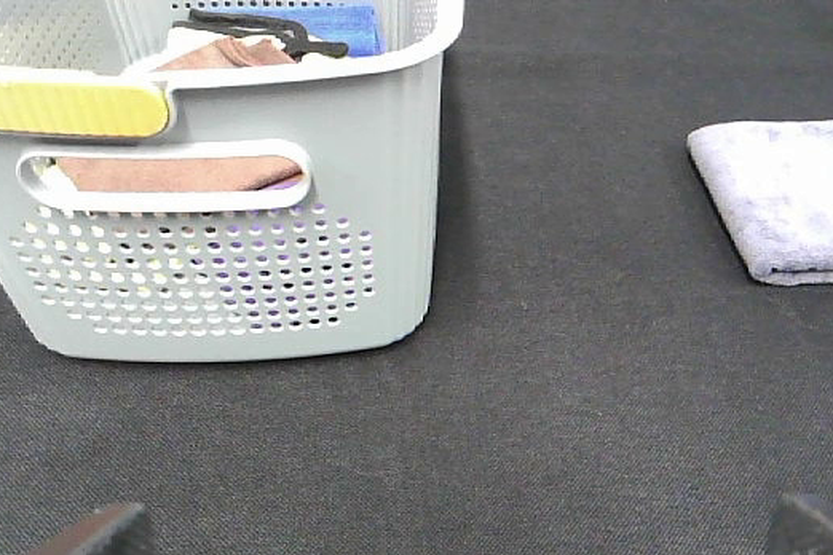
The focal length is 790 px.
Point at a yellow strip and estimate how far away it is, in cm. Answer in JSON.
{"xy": [55, 106], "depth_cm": 28.9}
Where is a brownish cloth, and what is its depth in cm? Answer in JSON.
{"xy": [177, 174], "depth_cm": 38.2}
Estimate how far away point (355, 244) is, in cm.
37.3
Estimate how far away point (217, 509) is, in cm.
38.0
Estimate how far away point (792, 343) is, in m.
0.458
